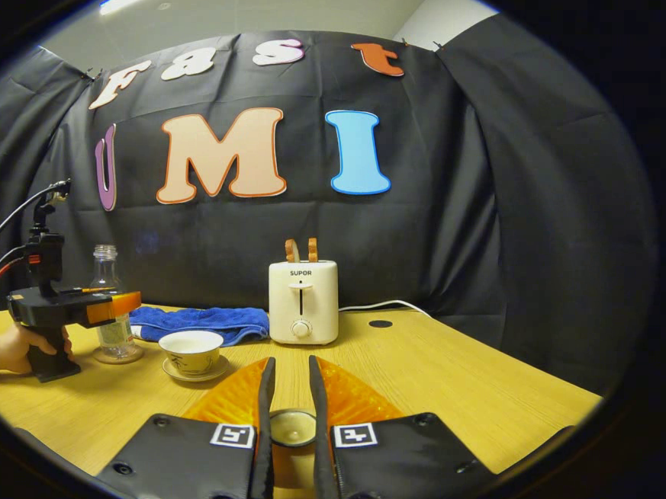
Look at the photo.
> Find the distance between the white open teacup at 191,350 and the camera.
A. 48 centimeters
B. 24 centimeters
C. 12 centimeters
B
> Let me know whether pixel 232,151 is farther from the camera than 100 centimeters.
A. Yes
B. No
B
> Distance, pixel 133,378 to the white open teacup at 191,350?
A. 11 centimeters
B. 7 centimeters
A
